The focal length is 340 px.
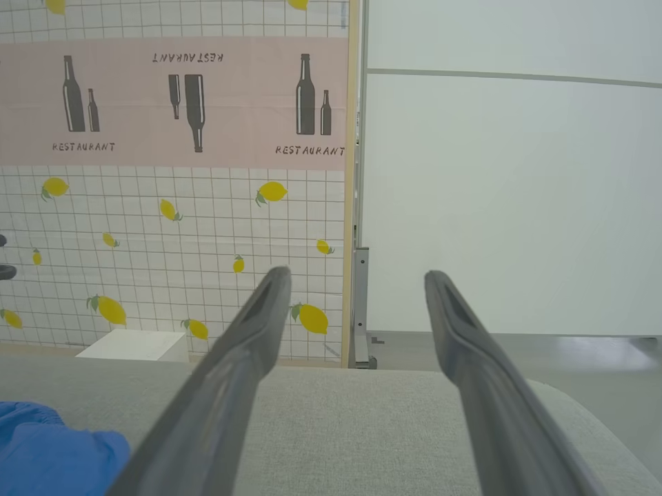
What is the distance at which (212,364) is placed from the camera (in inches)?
3.03

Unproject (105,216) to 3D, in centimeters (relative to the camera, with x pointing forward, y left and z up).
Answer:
(93.8, 60.6, 8.5)

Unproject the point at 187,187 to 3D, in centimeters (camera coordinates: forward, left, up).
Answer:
(90.3, 37.2, 15.9)

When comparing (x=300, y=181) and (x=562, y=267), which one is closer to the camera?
(x=300, y=181)

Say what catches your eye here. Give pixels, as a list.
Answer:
- garment (9, 448)

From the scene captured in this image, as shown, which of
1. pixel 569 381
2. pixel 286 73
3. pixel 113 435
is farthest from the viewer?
pixel 569 381

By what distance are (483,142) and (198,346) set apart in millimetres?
1040

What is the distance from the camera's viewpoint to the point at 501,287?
110.5 cm

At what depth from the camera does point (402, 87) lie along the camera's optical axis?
982 mm

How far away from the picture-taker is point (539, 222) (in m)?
1.048

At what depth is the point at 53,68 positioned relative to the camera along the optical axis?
852 millimetres

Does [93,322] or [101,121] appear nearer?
[101,121]

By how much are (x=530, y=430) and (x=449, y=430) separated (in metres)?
0.345

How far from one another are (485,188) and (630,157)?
1.491ft

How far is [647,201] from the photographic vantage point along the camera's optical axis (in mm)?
1014

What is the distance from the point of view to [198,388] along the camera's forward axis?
7.1cm

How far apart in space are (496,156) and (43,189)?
1288 mm

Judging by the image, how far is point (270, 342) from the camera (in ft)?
0.303
